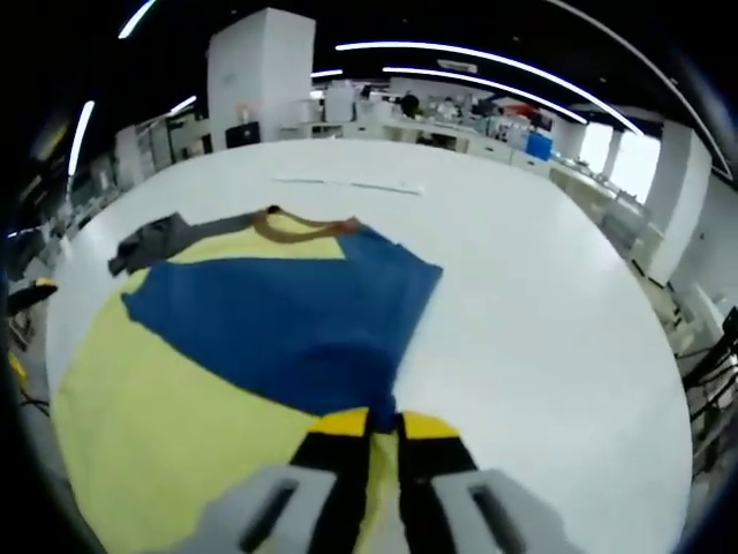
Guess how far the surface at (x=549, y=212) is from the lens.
39.3 cm
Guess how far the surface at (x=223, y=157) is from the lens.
77.0 cm
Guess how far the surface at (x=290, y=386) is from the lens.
12.6 cm
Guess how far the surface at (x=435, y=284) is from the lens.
19.2 cm
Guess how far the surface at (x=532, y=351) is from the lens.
15.3 cm
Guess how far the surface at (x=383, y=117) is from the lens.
184.5 cm
